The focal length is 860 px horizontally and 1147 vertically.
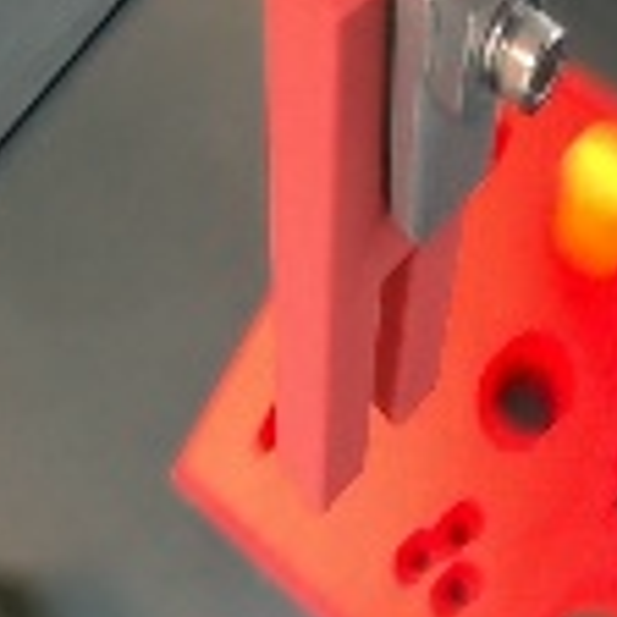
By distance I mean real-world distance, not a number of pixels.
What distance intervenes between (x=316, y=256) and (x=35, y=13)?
0.445m

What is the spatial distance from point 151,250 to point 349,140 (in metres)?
0.388

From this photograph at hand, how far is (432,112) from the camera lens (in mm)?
124

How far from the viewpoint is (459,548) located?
1.269ft

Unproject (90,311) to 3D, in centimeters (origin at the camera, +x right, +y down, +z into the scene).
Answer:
(-12.4, 0.1, 50.0)

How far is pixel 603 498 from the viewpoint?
36.9cm

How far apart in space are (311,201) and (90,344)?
38.2cm

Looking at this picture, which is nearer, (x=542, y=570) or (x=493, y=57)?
(x=493, y=57)

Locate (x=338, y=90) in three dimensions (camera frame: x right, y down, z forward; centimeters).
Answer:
(0.4, -2.3, 12.0)

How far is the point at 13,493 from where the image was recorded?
48.0 cm

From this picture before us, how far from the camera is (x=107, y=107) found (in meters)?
0.533

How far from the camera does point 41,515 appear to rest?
0.474 m

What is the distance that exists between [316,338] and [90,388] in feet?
1.176

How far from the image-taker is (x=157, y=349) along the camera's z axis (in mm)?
485

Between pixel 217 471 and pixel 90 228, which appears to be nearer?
pixel 217 471

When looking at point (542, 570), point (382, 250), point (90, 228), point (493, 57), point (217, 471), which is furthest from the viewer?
point (90, 228)

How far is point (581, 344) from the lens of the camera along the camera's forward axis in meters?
0.388

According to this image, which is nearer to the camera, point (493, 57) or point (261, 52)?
point (493, 57)

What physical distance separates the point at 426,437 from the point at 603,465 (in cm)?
7.8

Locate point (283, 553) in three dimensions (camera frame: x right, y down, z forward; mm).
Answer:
(-11, 83, 391)

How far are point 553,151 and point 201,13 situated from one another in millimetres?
237

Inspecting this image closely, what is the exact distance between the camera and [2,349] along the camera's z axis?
505mm

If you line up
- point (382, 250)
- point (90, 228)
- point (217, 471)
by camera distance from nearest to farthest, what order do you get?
point (382, 250)
point (217, 471)
point (90, 228)
